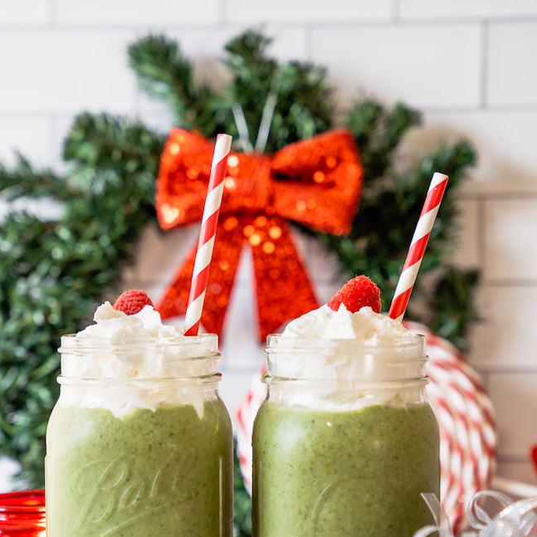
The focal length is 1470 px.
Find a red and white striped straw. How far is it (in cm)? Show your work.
Pixel: (207, 235)
Edges: (189, 334), (223, 133)
Size in pixels = √((223 − 189)² + (334 − 133)²) = 204 px
Actual size ≈ 8.4 cm
Depth = focal length × actual size / size in pixels = 1470 × 8.4 / 204 = 60.5 cm
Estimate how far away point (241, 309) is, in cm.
87.7
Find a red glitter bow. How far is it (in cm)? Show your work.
Pixel: (257, 219)
Edges: (157, 305), (354, 145)
Size in pixels = √((354 − 157)² + (305 − 145)²) = 254 px
Actual size ≈ 14.6 cm
Depth = focal length × actual size / size in pixels = 1470 × 14.6 / 254 = 84.5 cm
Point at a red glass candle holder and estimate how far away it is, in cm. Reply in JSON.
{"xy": [7, 534], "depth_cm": 66.2}
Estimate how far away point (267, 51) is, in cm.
87.1
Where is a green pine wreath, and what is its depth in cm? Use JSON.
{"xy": [119, 212], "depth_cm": 85.0}
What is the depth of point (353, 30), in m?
0.875
